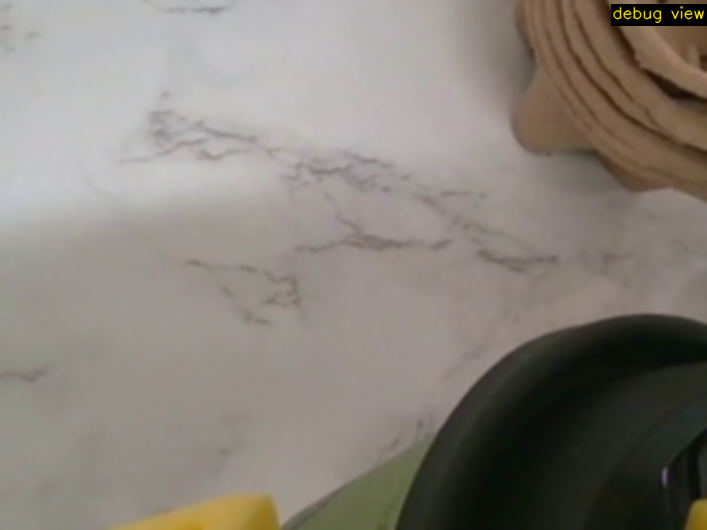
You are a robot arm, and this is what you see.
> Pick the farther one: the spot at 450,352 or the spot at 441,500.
the spot at 450,352
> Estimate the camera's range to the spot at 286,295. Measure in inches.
I'd say 8.6 inches.
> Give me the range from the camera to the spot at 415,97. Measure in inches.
Depth: 10.2 inches.
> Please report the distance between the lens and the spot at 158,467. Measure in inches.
7.5 inches.
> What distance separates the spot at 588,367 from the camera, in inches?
4.3 inches.
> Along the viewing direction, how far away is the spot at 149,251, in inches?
Its depth is about 8.1 inches.
